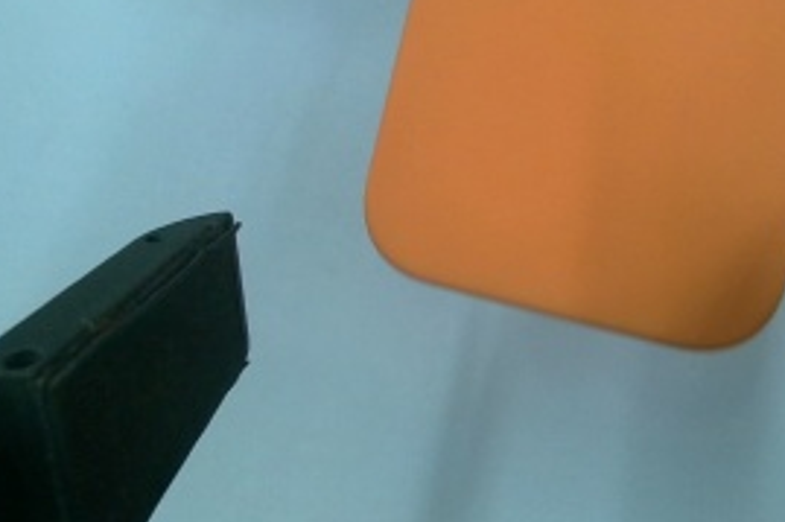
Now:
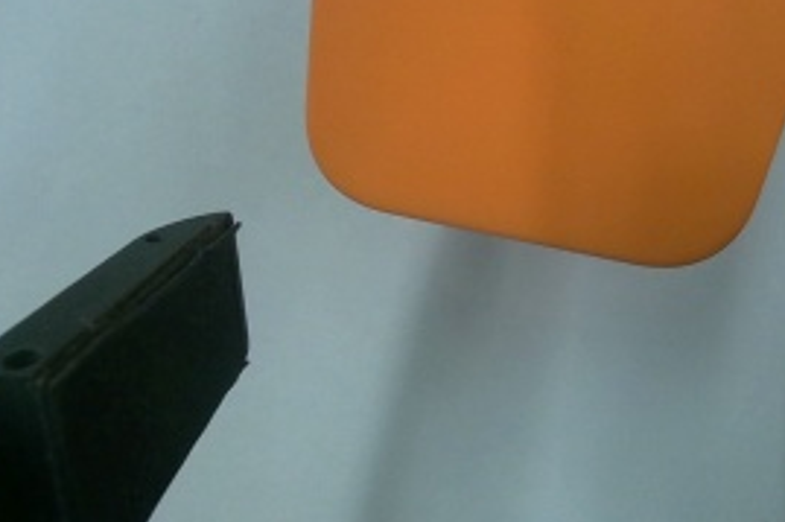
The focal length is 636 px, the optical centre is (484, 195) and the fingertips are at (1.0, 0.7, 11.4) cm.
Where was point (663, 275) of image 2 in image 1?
[695, 361]
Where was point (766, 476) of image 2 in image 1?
out of view
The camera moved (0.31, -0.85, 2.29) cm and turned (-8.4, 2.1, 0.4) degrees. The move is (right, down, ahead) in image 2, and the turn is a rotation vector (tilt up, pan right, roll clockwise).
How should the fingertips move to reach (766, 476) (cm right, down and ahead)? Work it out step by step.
In image 1: out of view, so can't triangulate
Depth by eye ~ 15.0 cm
Right of the camera = (x - centre x) * depth / focal length = (766 - 484) * 15.0 / 636 = 6.7 cm
Down from the camera = (y - centre y) * depth / focal length = (476 - 195) * 15.0 / 636 = 6.6 cm
Offset = (right, down, depth) - fingertips = (6.7, 6.6, 15.0) - (1.0, 0.7, 11.4) = (5.7, 5.9, 3.6) cm
If I closed now, would that point be between the fingertips? no
